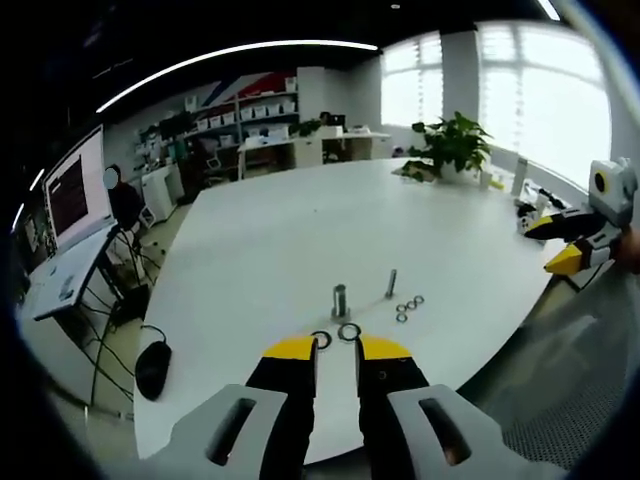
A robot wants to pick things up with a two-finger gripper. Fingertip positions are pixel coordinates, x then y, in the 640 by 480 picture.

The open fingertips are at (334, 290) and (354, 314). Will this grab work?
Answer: Yes

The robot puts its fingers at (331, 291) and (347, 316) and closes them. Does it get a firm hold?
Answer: Yes

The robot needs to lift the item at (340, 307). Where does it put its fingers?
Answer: [[328, 310], [352, 296]]

